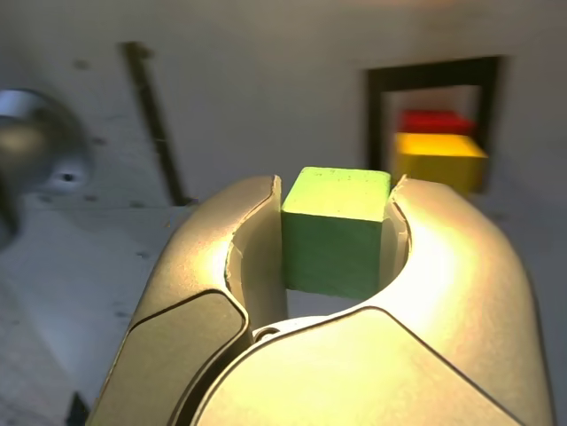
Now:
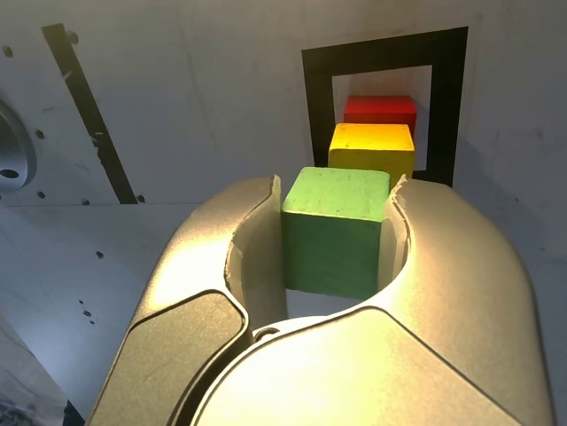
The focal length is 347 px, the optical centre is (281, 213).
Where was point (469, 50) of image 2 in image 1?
[505, 74]
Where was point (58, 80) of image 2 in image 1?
[124, 91]
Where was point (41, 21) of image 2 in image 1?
[116, 38]
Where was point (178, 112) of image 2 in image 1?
[242, 121]
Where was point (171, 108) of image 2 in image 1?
[235, 118]
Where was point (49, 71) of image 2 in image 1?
[119, 83]
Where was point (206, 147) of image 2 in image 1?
[265, 154]
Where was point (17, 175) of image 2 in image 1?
[74, 179]
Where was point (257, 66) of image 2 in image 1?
[321, 82]
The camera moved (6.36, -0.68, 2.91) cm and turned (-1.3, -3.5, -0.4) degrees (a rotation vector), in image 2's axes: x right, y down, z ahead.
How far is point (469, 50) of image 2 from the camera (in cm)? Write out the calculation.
Same point in image 1: (505, 74)
Lens distortion: small
With the camera's turn undone = (505, 74) rotated by (1.3, 3.5, 0.4) degrees = (540, 60)
Disparity in x = 540 - 469 = 71 px
Pixels from centre = 540 - 281 = 259 px
Depth = (focal length × move right - pixels from centre × move ahead) / disparity = (347 × 6.36 - 259 × 2.91) / 71 = (2206.92 - 753.69) / 71 = 1453.23 / 71 = 20.5 cm
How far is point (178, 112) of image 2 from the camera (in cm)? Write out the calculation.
Same point in image 1: (242, 121)
Lens distortion: small
With the camera's turn undone = (242, 121) rotated by (1.3, 3.5, 0.4) degrees = (264, 113)
Disparity in x = 264 - 178 = 86 px
Pixels from centre = 264 - 281 = -17 px
Depth = (focal length × move right - pixels from centre × move ahead) / disparity = (347 × 6.36 - (-17) × 2.91) / 86 = (2206.92 - (-49.47)) / 86 = 2256.39 / 86 = 26.2 cm
